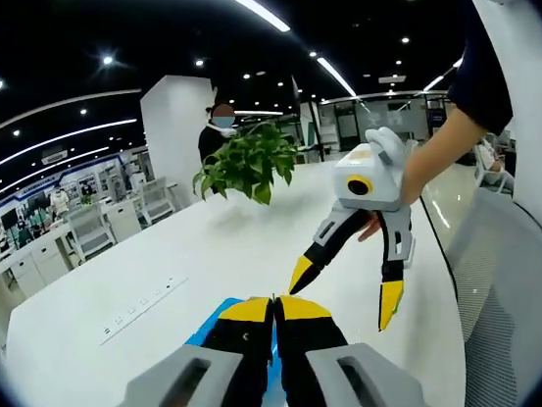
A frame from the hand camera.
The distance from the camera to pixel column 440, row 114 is 398.6cm.
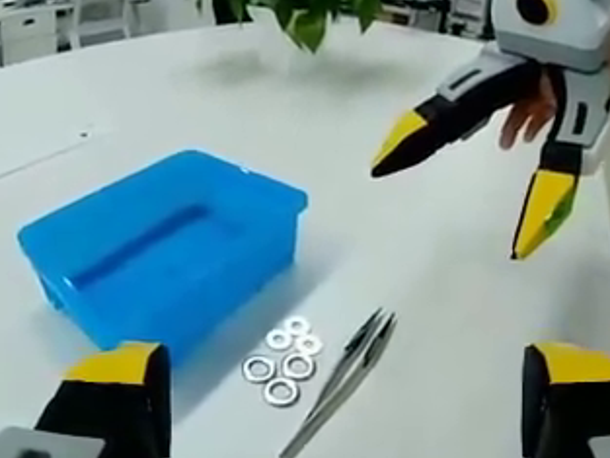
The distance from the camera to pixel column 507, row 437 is 18.4cm.
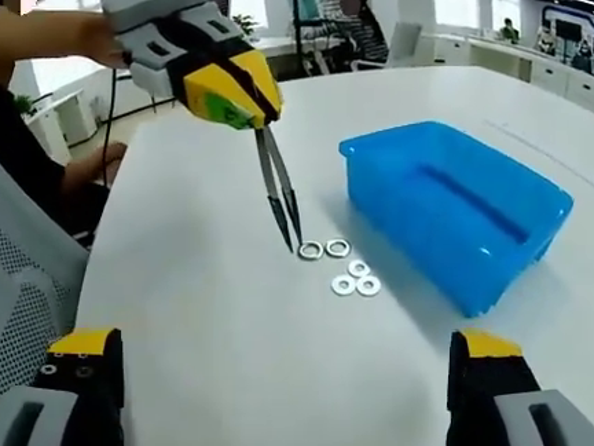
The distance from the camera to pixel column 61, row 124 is 280.6cm.
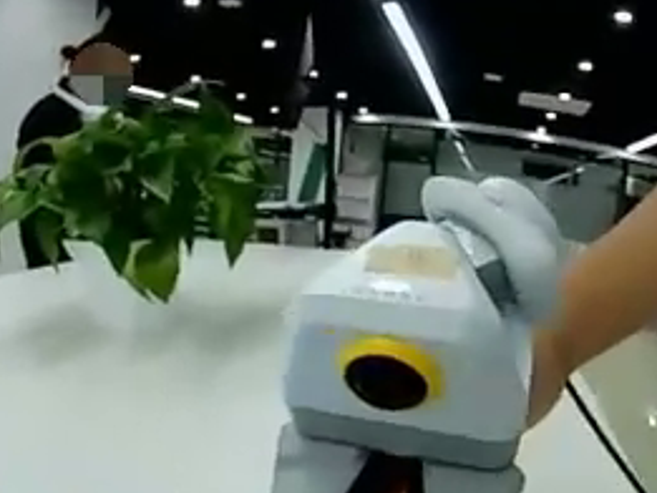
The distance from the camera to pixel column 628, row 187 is 550.8cm.
